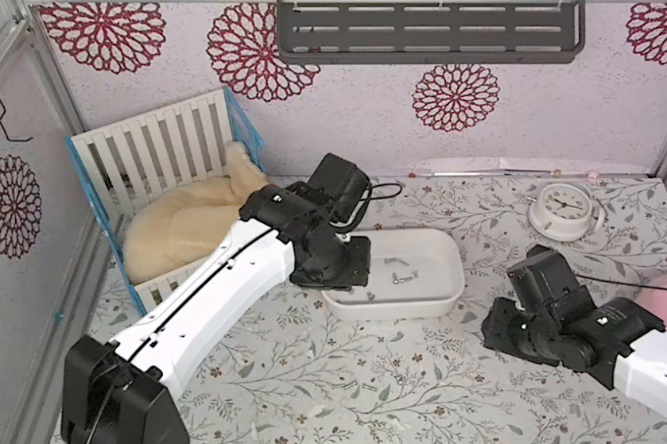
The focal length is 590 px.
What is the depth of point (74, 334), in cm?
102.5
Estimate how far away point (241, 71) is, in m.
1.095
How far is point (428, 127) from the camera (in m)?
1.205
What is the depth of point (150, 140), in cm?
107.0
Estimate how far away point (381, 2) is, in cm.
96.4
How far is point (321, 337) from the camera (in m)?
1.002
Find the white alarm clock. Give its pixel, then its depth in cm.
(560, 211), 112.8 cm
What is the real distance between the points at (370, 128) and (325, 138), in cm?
9.4
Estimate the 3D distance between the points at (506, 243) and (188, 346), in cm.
77.3
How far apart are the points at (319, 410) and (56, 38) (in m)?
0.775
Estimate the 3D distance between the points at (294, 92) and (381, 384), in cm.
56.6
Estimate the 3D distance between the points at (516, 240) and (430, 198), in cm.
19.2
